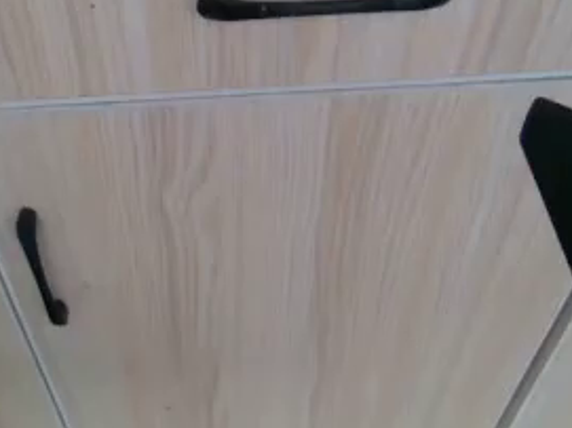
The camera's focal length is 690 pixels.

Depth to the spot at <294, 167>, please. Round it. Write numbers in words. thirty-five centimetres
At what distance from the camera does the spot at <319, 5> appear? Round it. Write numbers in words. twenty-six centimetres
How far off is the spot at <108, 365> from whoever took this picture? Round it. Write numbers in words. fifty-one centimetres
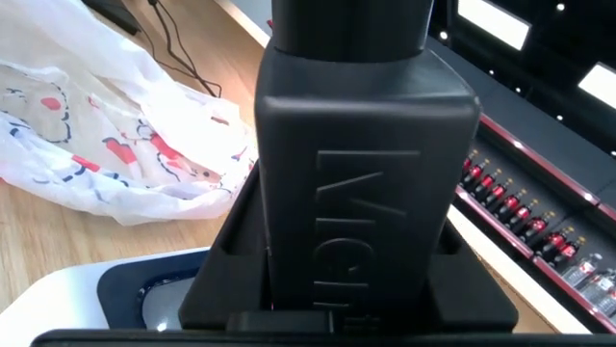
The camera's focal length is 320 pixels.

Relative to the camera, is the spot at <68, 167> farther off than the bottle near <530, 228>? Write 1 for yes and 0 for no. 0
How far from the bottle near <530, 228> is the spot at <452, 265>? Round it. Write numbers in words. one hundred ninety-five centimetres
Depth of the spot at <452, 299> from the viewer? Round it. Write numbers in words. seven centimetres
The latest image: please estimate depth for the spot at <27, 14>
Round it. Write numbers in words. twenty-six centimetres
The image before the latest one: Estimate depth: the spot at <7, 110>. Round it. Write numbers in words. twenty-nine centimetres
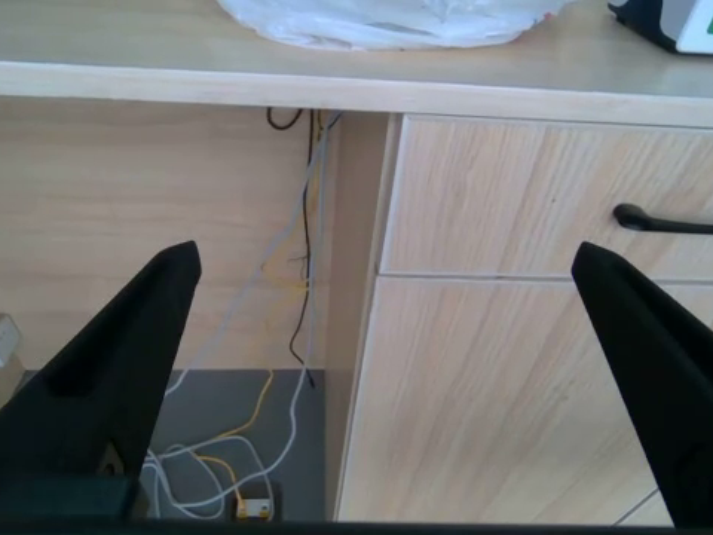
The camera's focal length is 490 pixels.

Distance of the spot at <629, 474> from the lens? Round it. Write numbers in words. sixty-two centimetres
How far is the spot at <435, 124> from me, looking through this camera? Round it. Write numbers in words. thirty centimetres
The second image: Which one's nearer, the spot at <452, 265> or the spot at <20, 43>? the spot at <452, 265>
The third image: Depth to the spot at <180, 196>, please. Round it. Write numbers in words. ninety centimetres
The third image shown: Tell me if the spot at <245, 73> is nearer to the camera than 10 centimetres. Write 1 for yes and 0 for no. 0
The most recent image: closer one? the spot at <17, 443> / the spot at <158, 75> the spot at <17, 443>
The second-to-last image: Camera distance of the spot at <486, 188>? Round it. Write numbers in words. one hundred seventy-six centimetres
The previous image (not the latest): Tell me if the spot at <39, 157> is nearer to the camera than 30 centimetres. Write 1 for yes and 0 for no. 1
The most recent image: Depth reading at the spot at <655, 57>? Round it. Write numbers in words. thirty-five centimetres
